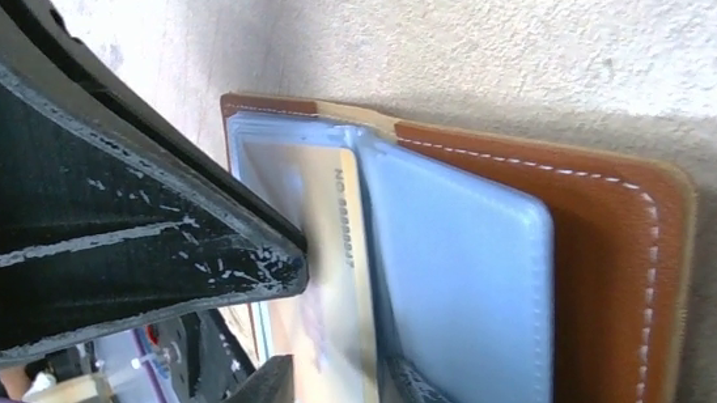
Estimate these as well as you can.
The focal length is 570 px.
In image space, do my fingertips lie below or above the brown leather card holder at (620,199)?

below

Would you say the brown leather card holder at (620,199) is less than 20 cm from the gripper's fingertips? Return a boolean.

true

